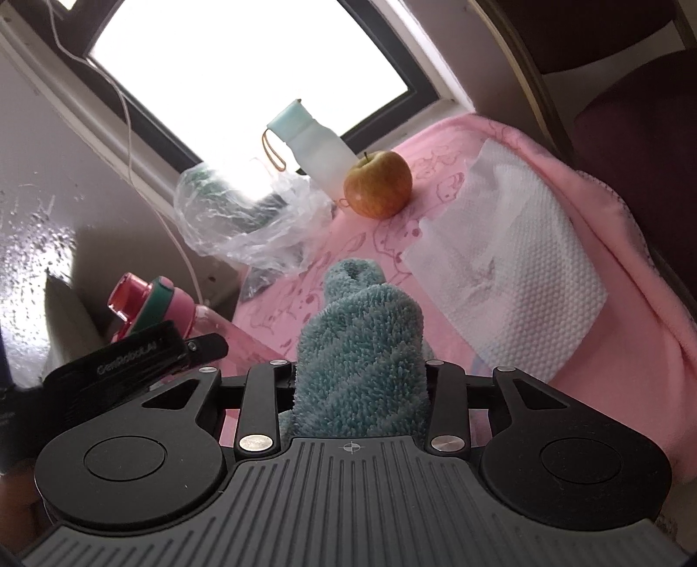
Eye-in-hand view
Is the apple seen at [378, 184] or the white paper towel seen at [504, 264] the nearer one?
The white paper towel.

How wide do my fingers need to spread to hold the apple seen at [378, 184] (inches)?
3.0 in.

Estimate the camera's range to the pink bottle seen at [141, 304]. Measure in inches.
7.4 in.

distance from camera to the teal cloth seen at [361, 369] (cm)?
7.9 cm.

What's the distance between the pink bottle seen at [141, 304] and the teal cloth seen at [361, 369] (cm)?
18.3 cm.

